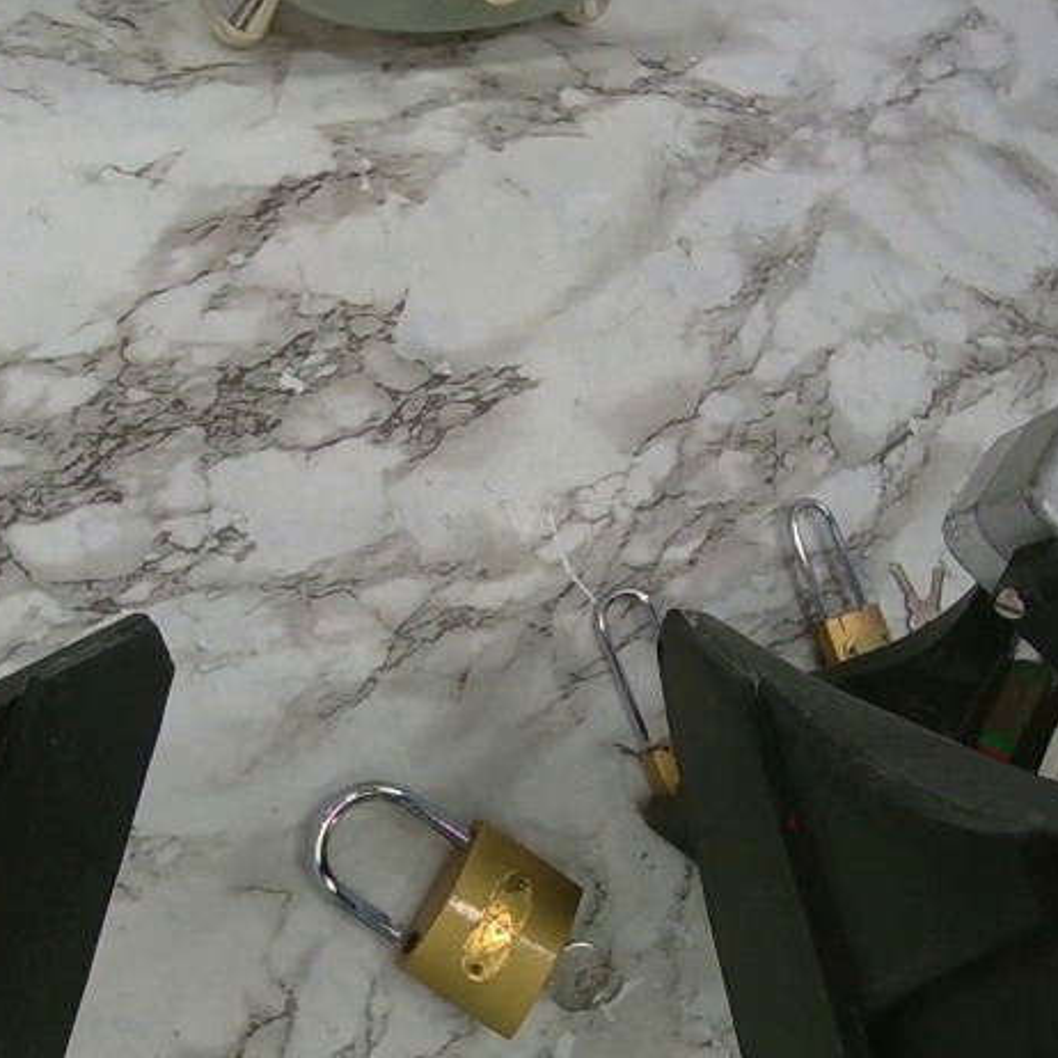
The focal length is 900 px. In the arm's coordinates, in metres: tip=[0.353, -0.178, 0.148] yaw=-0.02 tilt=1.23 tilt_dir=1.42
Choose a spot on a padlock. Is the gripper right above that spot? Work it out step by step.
Padlock: at (484, 942)
Going straight down, the gripper lands at: (270, 717)
Gap right in the picture ≈ 0.062 m
Gap up in the picture ≈ -0.063 m
Picture right, in the arm's axes = (cos(yaw), sin(yaw)) = (cos(-0.02), sin(-0.02)) = (1.000, -0.020)
Picture up, in the arm's axes = (-sin(yaw), cos(yaw)) = (0.020, 1.000)
Move = gap right × picture right + gap up × picture up = 0.062 × (1.000, -0.020) + (-0.063) × (0.020, 1.000) = (0.061, -0.064) m
Goal = tip + move = (0.353, -0.178) + (0.061, -0.064) = (0.414, -0.242) m
Distance to move = √(0.061² + (-0.064)²) = 0.088 m
Lined up (within 0.02 m)? 0.088 ≥ 0.02, so no
